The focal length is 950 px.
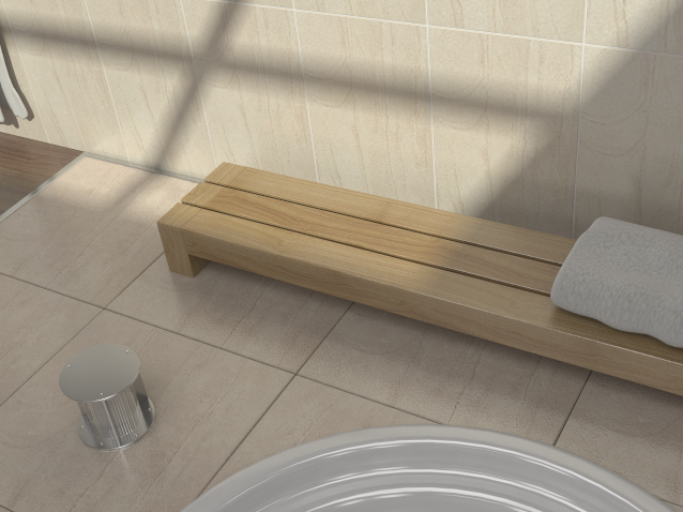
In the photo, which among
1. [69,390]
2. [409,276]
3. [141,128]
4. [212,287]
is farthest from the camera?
[141,128]

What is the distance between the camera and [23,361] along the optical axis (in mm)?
1946

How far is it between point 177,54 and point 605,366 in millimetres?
1211

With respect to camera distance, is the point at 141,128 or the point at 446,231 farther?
the point at 141,128

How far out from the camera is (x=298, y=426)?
173cm

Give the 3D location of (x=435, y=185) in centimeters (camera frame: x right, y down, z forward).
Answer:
(20, -15, 207)

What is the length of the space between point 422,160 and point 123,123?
87 cm

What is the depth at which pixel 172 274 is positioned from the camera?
213 centimetres

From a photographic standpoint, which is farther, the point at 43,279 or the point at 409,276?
the point at 43,279

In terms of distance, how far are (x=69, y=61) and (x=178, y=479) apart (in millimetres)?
1258

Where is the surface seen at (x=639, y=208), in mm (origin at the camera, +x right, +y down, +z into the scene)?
(567, -90, 1849)

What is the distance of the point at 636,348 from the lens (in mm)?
1609

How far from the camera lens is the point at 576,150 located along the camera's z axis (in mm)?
1843

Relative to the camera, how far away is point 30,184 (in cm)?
251

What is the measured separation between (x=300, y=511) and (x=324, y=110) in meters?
0.89

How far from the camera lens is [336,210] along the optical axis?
202 centimetres

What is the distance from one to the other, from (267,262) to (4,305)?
633 millimetres

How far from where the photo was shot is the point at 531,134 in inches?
73.7

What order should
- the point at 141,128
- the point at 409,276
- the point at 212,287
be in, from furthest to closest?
the point at 141,128
the point at 212,287
the point at 409,276

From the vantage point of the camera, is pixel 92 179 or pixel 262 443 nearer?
pixel 262 443

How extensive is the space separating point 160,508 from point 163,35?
113cm

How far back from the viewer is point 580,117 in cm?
180

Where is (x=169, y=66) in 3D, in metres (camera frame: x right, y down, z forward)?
(-0.41, -0.45, 2.26)
